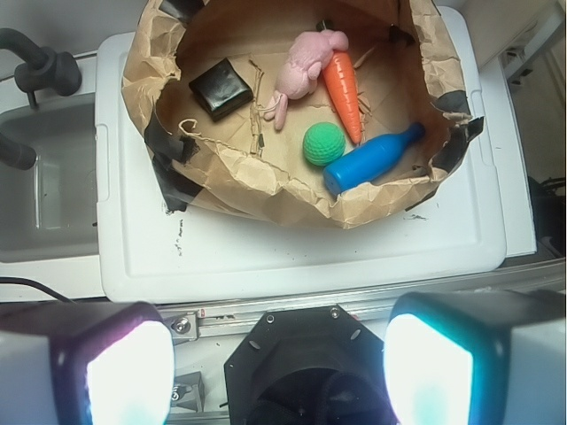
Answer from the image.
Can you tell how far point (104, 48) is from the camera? ~12.2 inches
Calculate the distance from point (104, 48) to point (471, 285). ~18.3 inches
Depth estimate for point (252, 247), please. ~11.3 inches
